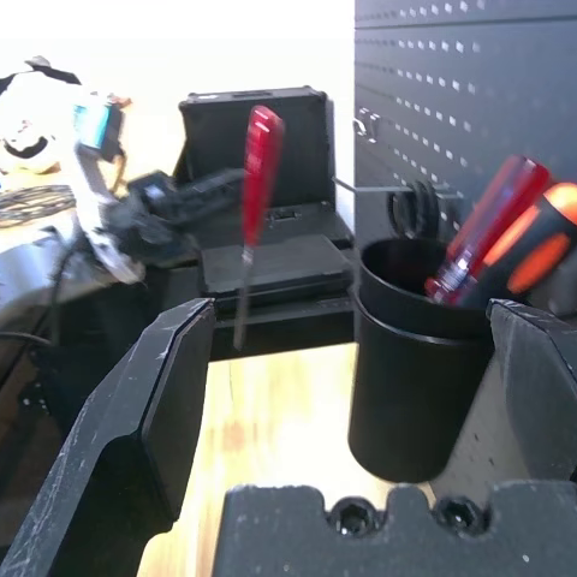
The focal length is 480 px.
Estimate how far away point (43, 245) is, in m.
0.34
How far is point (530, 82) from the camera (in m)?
0.26
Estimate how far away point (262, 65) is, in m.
1.80
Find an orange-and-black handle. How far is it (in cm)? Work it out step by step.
Pixel: (552, 227)
Endpoints: (506, 229), (549, 273)
Apparent size = √((549 − 506)² + (273 − 229)²) = 62 px
True size ≈ 2.5 cm
Depth = focal length × true size ÷ apparent size = 480 × 2.5 ÷ 62 = 19.4 cm
